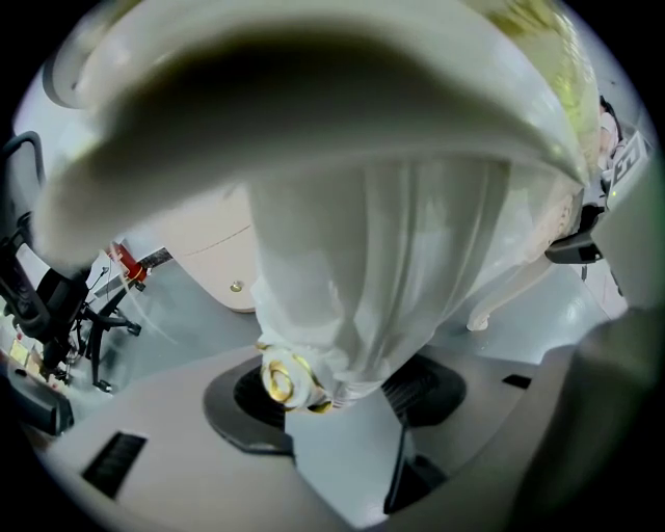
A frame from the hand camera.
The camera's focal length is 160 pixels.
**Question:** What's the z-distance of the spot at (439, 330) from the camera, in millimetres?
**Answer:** 335 millimetres.

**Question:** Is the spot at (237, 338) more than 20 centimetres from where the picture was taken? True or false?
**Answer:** True.

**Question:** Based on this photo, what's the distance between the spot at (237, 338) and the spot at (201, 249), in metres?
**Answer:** 0.265 metres.

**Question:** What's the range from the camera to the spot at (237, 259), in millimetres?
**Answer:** 322 millimetres.

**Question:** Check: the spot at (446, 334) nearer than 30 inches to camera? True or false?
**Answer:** True.

